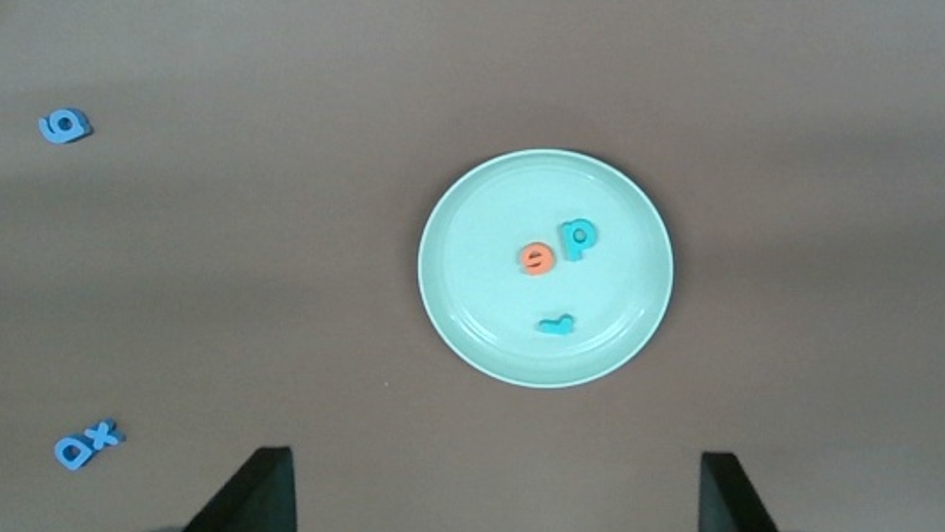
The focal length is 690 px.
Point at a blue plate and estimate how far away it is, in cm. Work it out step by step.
Pixel: (547, 271)
Edges: (419, 268), (671, 268)
Apparent size = 671 - 419 = 252 px
Actual size ≈ 19.7 cm
Depth = focal length × actual size / apparent size = 690 × 19.7 / 252 = 53.9 cm
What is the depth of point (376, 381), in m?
0.597
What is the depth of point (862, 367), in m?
0.576
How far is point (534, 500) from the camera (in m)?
0.625
